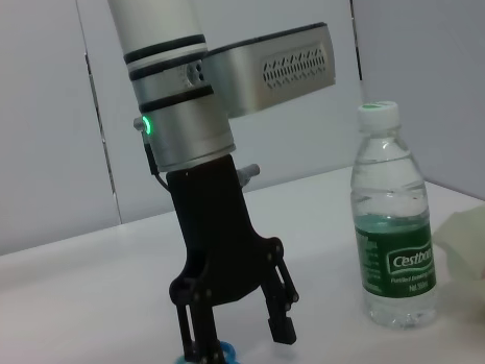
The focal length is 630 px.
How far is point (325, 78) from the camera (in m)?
0.446
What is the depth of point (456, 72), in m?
0.772
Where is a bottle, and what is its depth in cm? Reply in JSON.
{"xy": [388, 197], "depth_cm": 49.4}
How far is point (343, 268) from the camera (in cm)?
64.3
